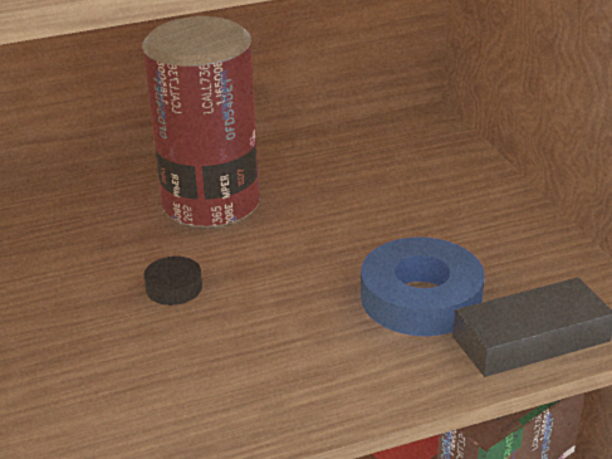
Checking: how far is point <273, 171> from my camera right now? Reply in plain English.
Its depth is about 0.733m.
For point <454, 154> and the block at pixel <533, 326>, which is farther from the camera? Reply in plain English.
Point <454, 154> is farther.
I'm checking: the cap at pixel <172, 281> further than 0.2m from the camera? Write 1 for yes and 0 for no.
1
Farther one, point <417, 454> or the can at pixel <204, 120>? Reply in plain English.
Point <417, 454> lies farther out.
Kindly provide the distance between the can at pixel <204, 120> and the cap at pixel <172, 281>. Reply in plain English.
They're about 0.099m apart.
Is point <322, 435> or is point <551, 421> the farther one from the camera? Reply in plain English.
Point <551, 421>.
